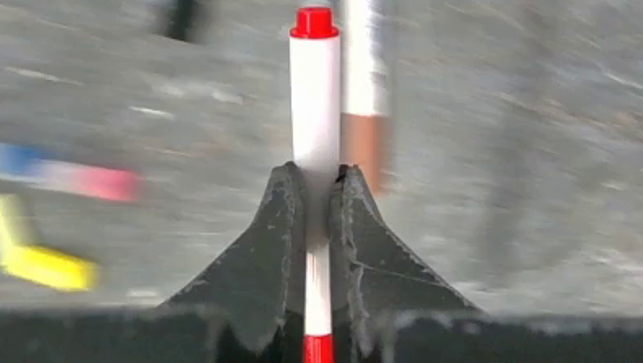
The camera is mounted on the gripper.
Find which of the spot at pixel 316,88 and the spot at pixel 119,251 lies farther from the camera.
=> the spot at pixel 119,251
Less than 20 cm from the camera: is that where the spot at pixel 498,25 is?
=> nope
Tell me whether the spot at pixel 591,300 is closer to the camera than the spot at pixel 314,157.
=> nope
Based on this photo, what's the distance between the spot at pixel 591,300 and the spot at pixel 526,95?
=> about 7.5 cm
